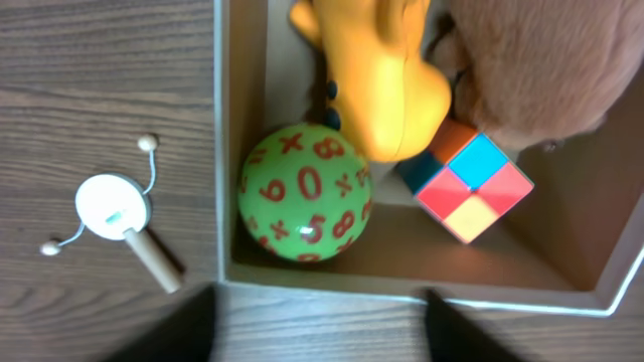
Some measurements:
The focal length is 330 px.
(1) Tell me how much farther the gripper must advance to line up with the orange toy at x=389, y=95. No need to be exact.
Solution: 88 mm
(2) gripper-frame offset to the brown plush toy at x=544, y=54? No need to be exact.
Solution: 90 mm to the right; 61 mm up; 69 mm forward
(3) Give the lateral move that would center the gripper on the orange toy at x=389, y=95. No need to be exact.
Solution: 32 mm to the right
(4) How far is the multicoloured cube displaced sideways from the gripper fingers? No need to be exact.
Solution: 81 mm to the right
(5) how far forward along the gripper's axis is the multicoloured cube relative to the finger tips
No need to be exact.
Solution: 93 mm
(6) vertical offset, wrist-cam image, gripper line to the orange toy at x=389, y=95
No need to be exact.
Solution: 41 mm up
